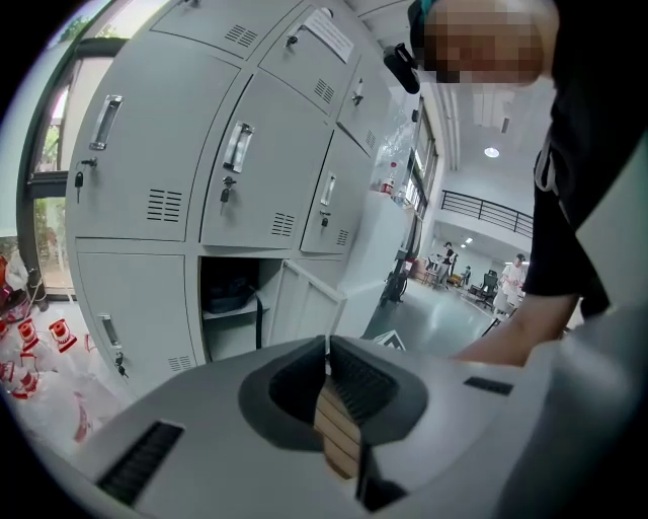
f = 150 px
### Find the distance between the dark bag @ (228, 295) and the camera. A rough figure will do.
0.44m.

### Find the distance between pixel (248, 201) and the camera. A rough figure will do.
0.32m.

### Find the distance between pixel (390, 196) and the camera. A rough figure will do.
0.80m.

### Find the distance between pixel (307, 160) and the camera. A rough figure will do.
0.40m.

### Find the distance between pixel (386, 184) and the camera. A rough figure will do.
0.78m.

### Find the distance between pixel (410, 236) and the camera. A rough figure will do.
2.06m.

